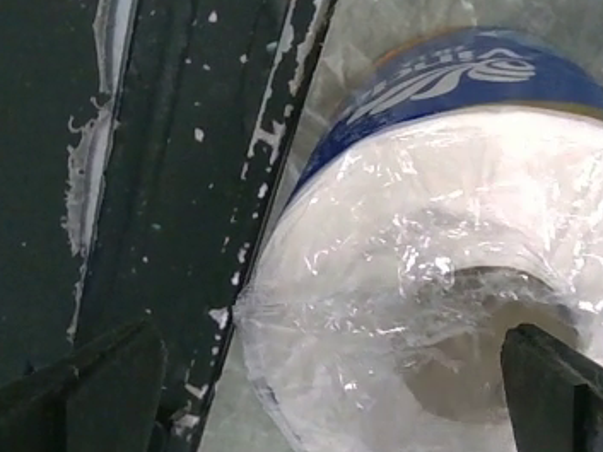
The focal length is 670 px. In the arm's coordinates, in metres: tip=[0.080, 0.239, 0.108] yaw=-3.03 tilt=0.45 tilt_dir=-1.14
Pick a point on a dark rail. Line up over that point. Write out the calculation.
Dark rail: pixel (190, 103)
Spot straight below the gripper: (344, 328)
Gap right in the picture ≈ -0.072 m
Gap up in the picture ≈ 0.024 m
Picture right, in the arm's axes = (cos(yaw), sin(yaw)) = (cos(-3.03), sin(-3.03)) = (-0.994, -0.111)
Picture up, in the arm's axes = (-sin(yaw), cos(yaw)) = (0.111, -0.994)
Move = gap right × picture right + gap up × picture up = -0.072 × (-0.994, -0.111) + 0.024 × (0.111, -0.994) = (0.074, -0.016) m
Target = tip + move = (0.080, 0.239) + (0.074, -0.016) = (0.154, 0.223) m
Length of the move = √(0.074² + (-0.016)²) = 0.076 m
Lined up to begin with (within 0.02 m)? 0.076 ≥ 0.02, so no
